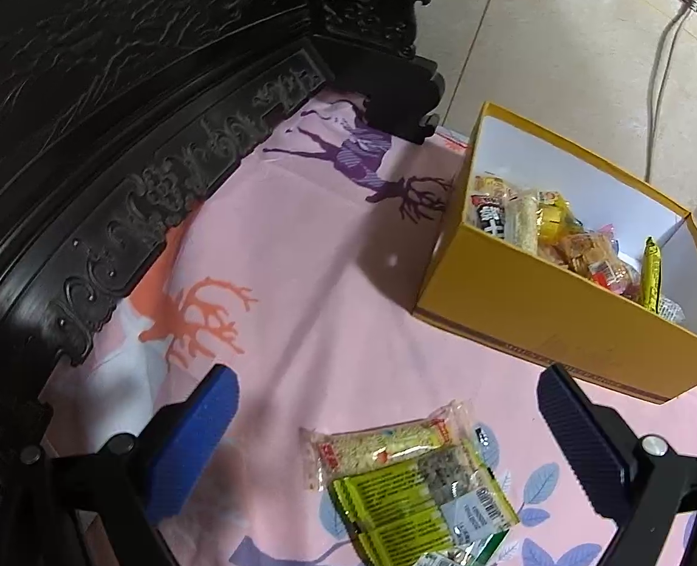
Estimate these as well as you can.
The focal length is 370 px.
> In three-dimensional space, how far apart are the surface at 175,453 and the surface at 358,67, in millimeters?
493 mm
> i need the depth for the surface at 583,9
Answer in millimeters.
316 mm
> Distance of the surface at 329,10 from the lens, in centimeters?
39.0 cm
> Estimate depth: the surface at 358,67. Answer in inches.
17.3 in
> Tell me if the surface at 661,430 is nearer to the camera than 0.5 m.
yes
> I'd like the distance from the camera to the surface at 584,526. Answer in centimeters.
22.7 cm
